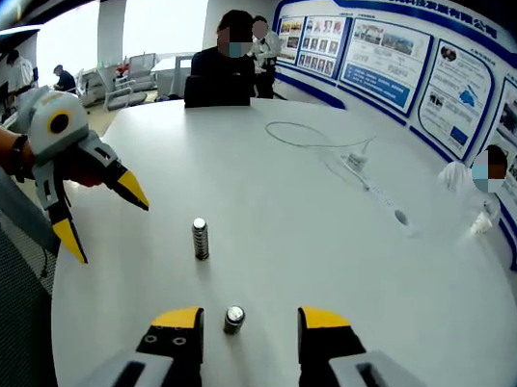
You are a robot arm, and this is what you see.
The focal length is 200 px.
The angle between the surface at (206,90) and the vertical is 4°.
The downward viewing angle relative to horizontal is 40°.
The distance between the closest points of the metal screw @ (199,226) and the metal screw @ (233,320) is 78 mm.
